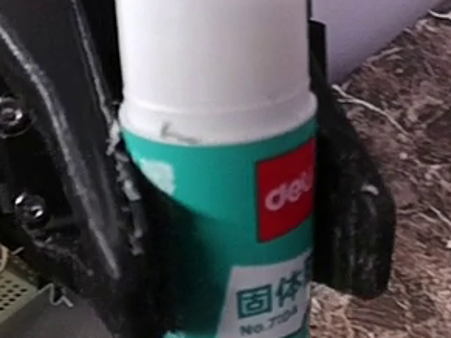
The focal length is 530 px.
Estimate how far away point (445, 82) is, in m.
0.54
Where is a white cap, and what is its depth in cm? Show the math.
Pixel: (211, 17)
Opposite edges: (118, 27), (306, 20)
Span in the image = sqrt((306 - 118)^2 + (27 - 20)^2) = 188 px
Actual span ≈ 2.0 cm
Depth = focal length * actual span / span in the image = 530 * 2.0 / 188 = 5.6 cm
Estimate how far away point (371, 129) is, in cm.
56.5
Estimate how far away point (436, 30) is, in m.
0.61
